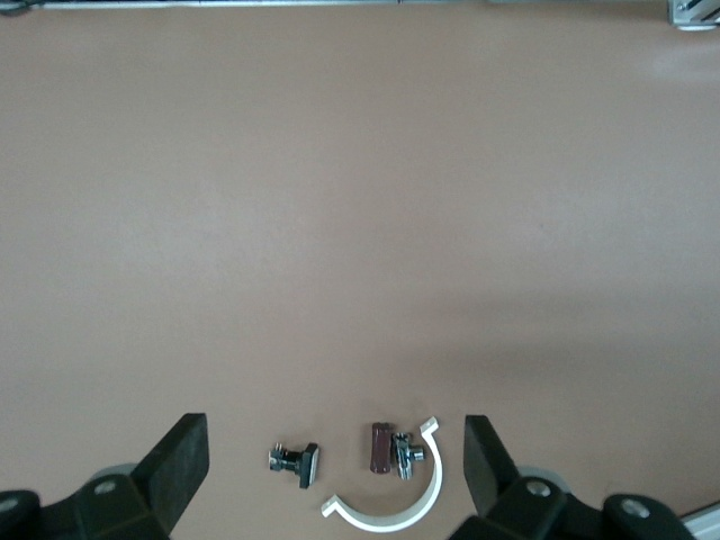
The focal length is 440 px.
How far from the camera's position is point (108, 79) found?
0.586 m

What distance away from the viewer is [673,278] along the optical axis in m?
0.612

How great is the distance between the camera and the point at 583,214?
0.607 m

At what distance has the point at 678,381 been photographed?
2.021ft

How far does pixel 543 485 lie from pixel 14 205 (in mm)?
722

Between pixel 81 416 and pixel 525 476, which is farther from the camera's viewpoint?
pixel 81 416

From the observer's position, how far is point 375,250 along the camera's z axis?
1.971 feet

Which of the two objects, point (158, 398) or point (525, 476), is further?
point (158, 398)

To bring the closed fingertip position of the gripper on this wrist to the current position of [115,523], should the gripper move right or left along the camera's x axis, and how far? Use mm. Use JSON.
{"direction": "left", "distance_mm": 42}

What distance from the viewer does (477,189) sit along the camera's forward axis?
0.603 m

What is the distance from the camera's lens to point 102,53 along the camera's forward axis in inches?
23.02

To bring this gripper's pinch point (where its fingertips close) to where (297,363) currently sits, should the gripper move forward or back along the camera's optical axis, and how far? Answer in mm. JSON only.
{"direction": "forward", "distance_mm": 438}

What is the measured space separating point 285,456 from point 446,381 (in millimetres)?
243

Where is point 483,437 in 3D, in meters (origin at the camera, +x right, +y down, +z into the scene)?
(0.036, 0.049, 0.131)

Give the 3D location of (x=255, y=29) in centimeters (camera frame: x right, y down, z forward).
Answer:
(-14.7, -33.4, 59.0)

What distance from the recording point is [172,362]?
1.960 feet

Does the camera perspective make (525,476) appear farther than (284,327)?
No

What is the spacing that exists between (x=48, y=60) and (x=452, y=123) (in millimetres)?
553

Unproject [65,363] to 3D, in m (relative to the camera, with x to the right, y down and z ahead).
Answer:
(-0.409, 0.122, 0.594)

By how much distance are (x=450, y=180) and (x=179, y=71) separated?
1.307ft

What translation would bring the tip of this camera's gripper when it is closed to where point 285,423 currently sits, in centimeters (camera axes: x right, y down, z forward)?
(-9.8, 14.4, 43.9)

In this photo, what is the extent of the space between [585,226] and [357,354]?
1.201 feet

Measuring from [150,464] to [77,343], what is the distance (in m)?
0.583

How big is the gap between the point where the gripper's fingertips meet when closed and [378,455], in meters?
0.458

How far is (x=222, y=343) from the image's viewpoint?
59.9 cm
